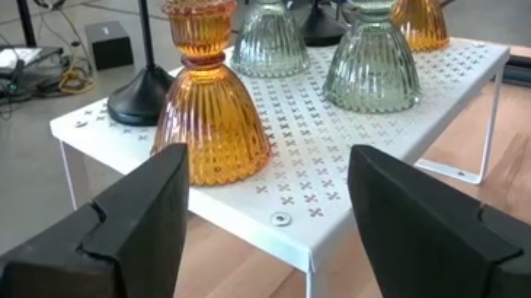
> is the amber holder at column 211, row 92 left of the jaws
yep
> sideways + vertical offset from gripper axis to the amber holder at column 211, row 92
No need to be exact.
left: 2 centimetres; down: 4 centimetres
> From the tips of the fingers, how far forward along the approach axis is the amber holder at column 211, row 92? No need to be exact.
approximately 14 centimetres
